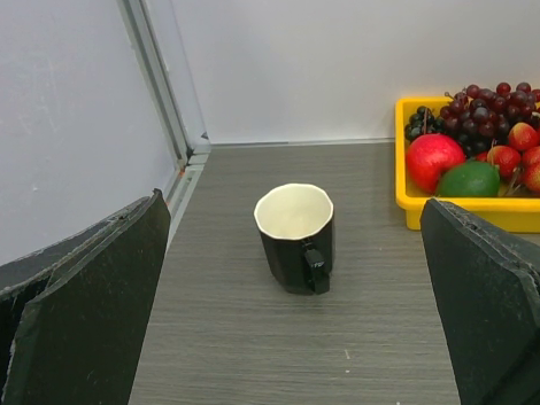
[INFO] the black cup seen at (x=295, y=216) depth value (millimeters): 514
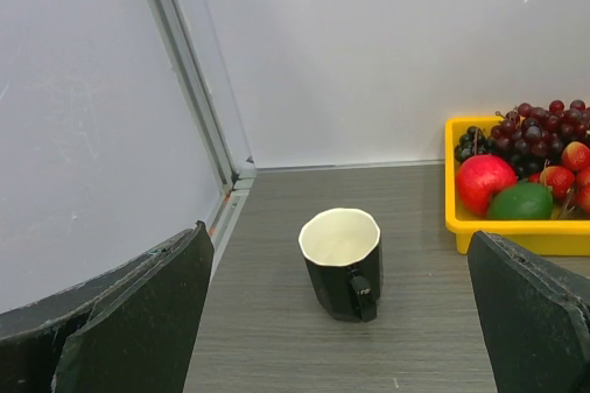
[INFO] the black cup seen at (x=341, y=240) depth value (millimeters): 507
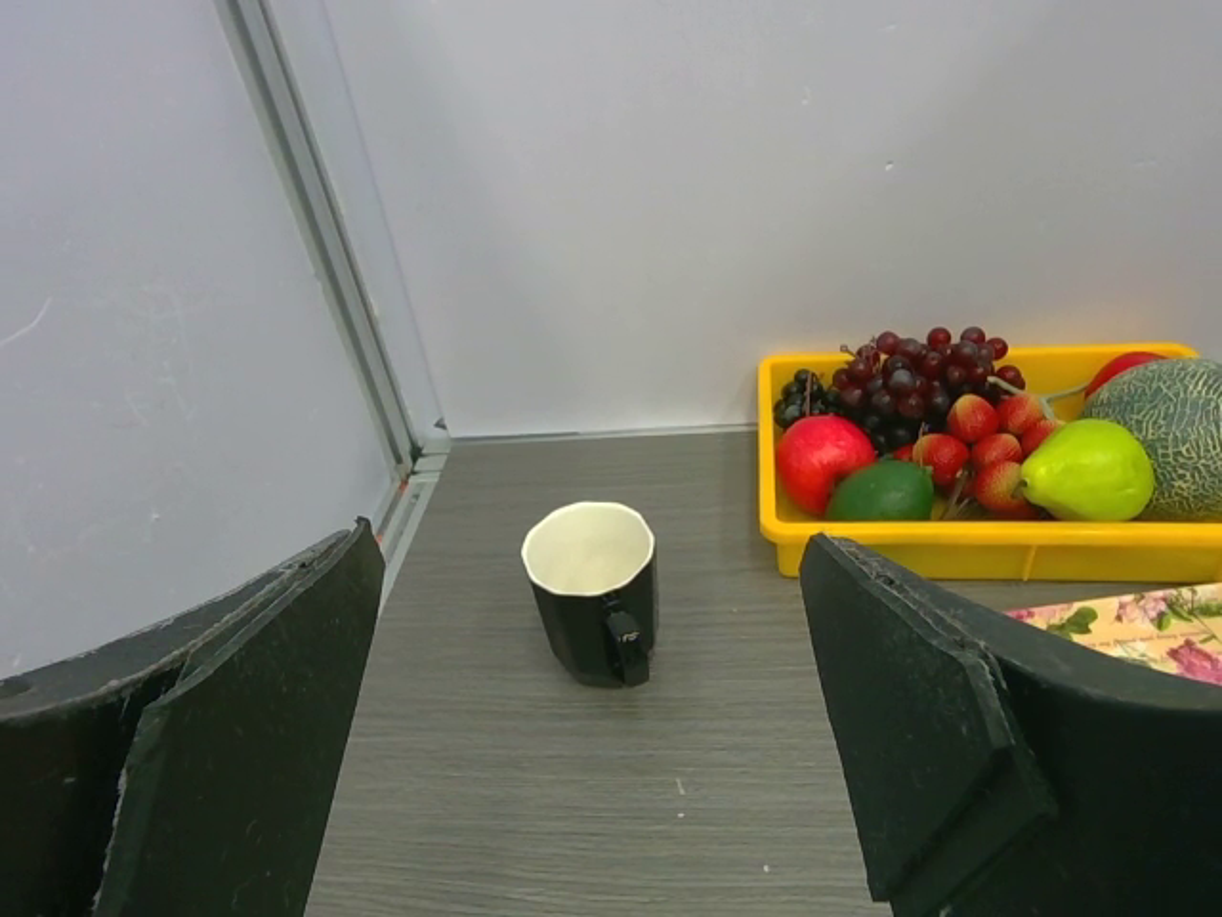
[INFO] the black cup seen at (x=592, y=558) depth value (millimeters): 511
